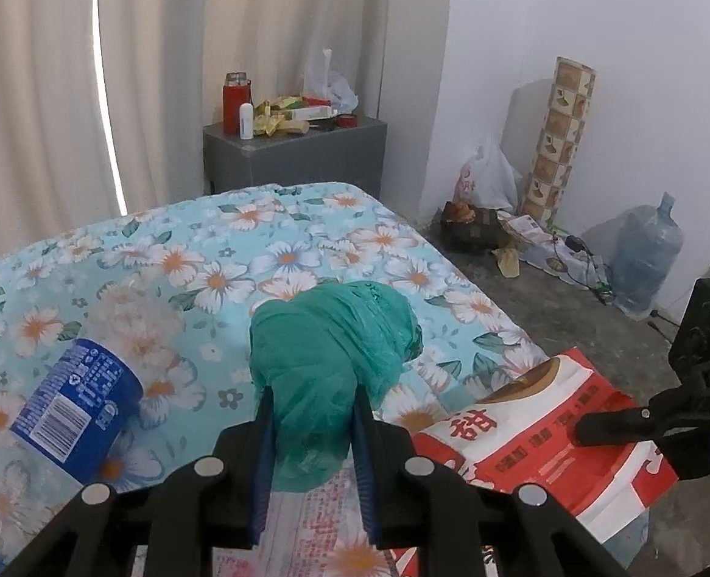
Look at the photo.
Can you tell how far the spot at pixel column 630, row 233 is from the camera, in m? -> The depth is 1.221 m.
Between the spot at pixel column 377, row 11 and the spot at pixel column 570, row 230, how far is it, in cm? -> Looks like 121.5 cm.
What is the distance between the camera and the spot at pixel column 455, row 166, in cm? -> It's about 142.6 cm away.
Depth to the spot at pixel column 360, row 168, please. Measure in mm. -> Looks like 1214 mm.
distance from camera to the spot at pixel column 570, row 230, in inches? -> That's 58.4 in.
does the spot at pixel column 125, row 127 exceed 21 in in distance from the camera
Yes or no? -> yes
